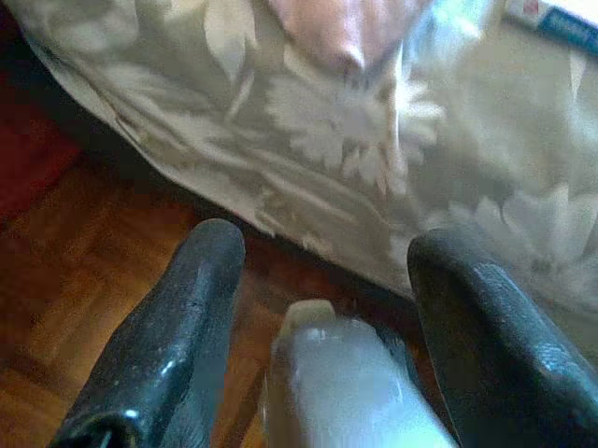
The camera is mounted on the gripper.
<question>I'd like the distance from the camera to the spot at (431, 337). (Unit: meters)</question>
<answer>0.089 meters</answer>
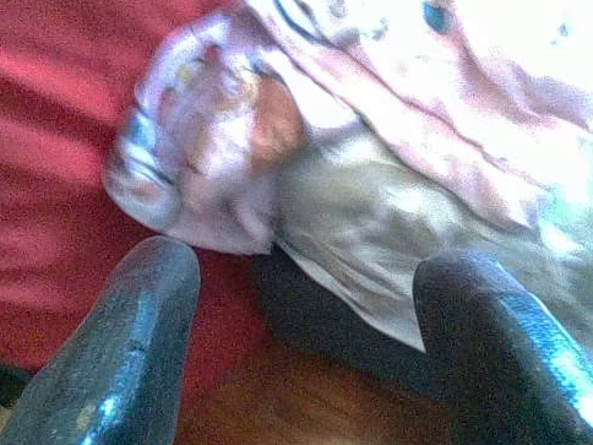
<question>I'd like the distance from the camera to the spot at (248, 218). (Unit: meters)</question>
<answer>0.570 meters</answer>
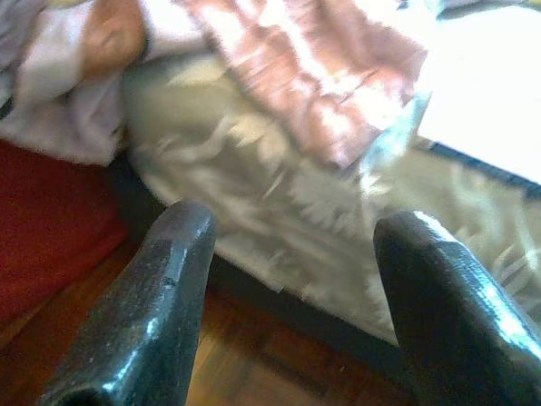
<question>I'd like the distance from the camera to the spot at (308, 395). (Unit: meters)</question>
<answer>0.596 meters</answer>
